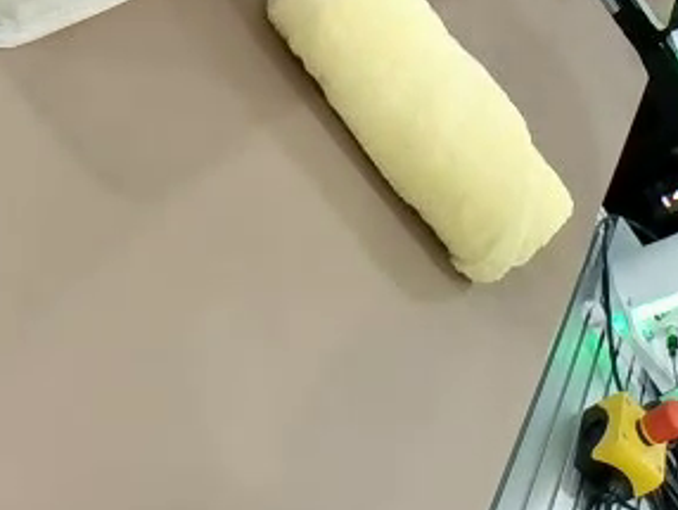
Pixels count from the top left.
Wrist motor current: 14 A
What is the depth value of the yellow towel at column 418, row 103?
About 46.4 centimeters.

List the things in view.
A pale yellow rolled cloth on a brownish table, a yellow and black box with a red button, some dark cables, a metal rail, a green glow and part of something white at the top left.

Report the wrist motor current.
The wrist motor current is 14 A.

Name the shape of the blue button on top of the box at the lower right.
The button is red, and looks round.

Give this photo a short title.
Rolled Cloth on a Tabletop

